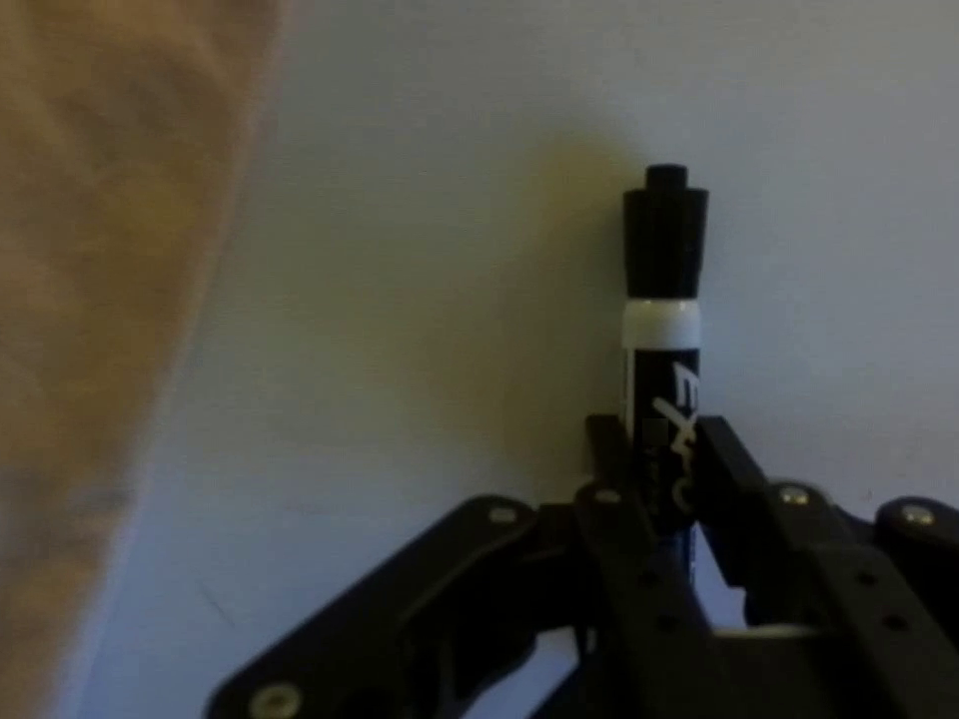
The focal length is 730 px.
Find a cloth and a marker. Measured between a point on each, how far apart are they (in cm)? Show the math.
Cloth: pixel (71, 106), depth ≈ 15.8 cm
Marker: pixel (666, 206), depth ≈ 15.0 cm
Gap in the image plane ≈ 12.9 cm
Depth gap = 15.8 − 15.0 = 0.8 cm
Distance = √(gap in the image plane² + depth gap²) = √(12.9² + 0.8²) = 12.9 cm
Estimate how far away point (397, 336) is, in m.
0.169
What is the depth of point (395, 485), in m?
0.174
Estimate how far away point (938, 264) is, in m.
0.170
